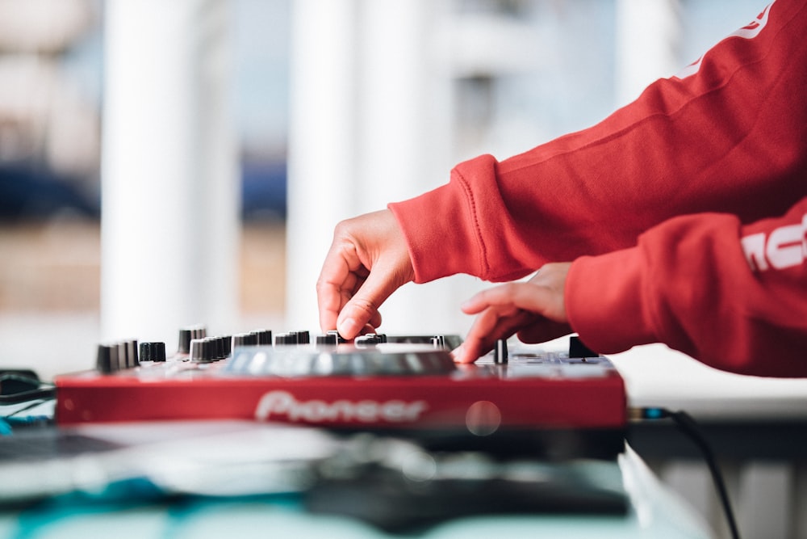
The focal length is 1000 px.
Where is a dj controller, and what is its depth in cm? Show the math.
Pixel: (357, 387)
Endpoints: (55, 379), (624, 399)
Size in pixels = √((624 - 55)² + (399 - 379)²) = 569 px
Physical size ≈ 46.0 cm
Distance from the camera = focal length × physical size / size in pixels = 1000 × 46.0 / 569 = 80.8 cm
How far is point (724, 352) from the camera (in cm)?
91.6
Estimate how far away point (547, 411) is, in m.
0.787
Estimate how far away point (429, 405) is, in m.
0.792
